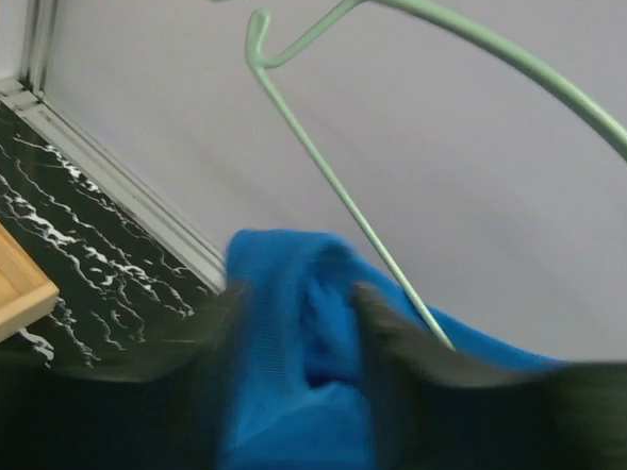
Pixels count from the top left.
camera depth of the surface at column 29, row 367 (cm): 4.2
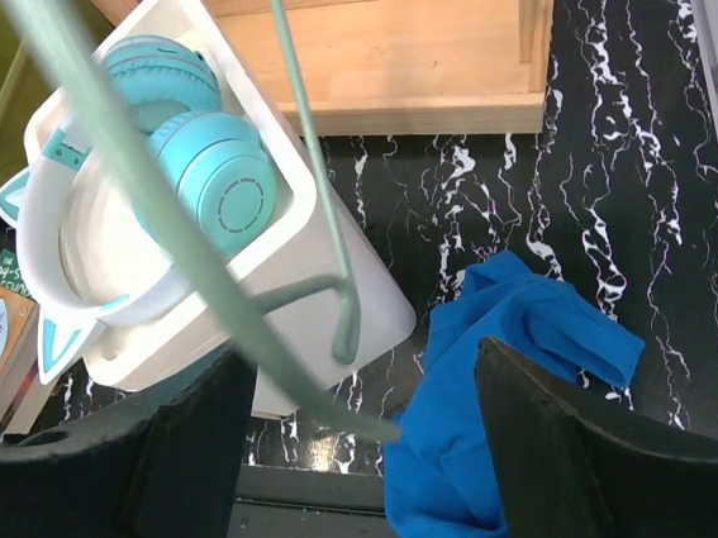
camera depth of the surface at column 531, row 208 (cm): 53.4
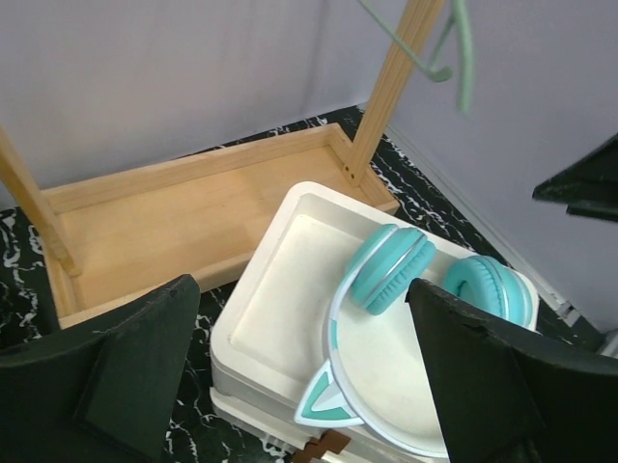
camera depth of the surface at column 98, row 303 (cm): 54.5
